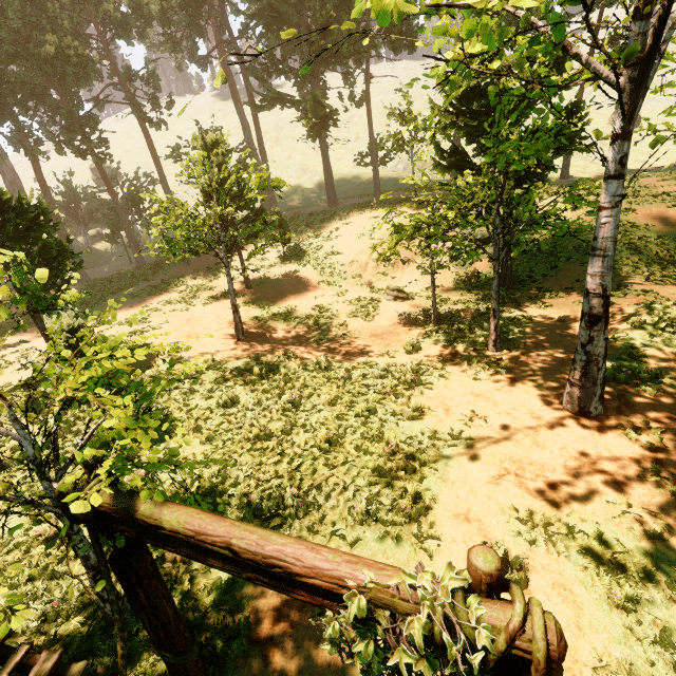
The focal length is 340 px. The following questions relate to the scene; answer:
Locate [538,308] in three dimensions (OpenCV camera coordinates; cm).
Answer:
(880, -128, 1486)

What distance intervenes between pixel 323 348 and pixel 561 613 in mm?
10923

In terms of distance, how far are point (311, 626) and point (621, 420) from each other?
314 inches

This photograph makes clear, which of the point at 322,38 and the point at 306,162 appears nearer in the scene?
the point at 322,38

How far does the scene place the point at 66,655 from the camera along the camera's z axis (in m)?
4.55

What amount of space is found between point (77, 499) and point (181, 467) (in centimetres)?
89

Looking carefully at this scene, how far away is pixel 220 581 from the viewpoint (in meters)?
5.38

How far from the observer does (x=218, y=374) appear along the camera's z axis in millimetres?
11969

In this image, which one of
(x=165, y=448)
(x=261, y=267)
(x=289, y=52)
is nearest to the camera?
(x=165, y=448)

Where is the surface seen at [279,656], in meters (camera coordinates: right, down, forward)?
(-0.79, 4.28, 4.54)

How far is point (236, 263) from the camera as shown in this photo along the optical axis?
26625 millimetres

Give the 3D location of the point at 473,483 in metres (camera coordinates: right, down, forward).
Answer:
(2.67, 2.86, 6.66)

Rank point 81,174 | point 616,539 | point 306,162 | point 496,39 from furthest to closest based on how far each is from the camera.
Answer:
point 81,174 → point 306,162 → point 616,539 → point 496,39

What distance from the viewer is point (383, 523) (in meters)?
5.95

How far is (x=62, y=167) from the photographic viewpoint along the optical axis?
217ft

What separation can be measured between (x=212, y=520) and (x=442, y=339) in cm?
1218

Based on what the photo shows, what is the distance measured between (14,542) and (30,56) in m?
32.4

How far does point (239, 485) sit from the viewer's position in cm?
713

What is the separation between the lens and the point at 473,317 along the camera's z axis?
14727 millimetres

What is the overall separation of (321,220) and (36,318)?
870 inches

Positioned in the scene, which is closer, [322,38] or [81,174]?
[322,38]

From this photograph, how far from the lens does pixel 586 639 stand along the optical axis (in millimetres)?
4391

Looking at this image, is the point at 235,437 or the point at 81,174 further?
the point at 81,174
